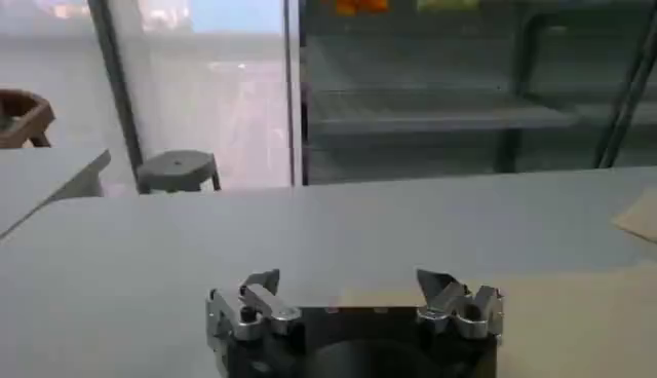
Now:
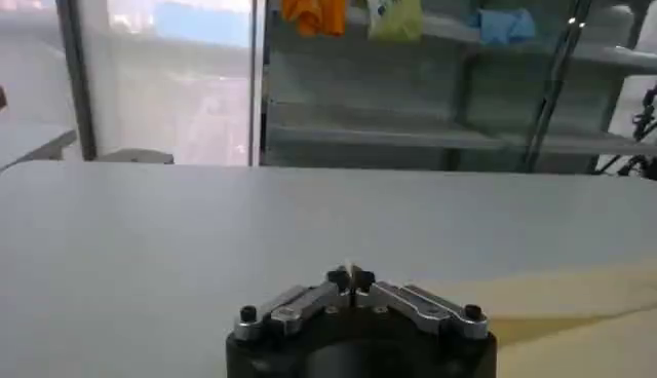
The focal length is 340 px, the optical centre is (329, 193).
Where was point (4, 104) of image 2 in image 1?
[53, 118]
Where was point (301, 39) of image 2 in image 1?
[339, 18]
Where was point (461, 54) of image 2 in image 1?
[523, 15]
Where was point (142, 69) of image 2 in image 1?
[178, 66]
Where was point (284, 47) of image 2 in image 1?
[322, 29]
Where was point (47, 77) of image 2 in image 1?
[91, 84]
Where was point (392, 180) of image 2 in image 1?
[467, 191]
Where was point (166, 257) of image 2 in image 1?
[204, 345]
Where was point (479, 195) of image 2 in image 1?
[584, 207]
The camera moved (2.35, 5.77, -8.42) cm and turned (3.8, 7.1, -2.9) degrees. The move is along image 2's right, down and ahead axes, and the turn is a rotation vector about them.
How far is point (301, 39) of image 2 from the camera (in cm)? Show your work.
In image 1: (339, 18)
Lens distortion: small
Corrected for the turn = (339, 18) rotated by (-3.8, -7.1, 2.9) degrees = (305, 45)
Parallax in y = 45 - 39 = 6 px, too small to triangulate
Depth: about 130.9 cm
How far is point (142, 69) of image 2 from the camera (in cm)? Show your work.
In image 1: (178, 66)
Lens distortion: small
Corrected for the turn = (178, 66) rotated by (-3.8, -7.1, 2.9) degrees = (135, 75)
Parallax in x = 135 - 142 = -7 px, too small to triangulate
Depth: about 142.5 cm
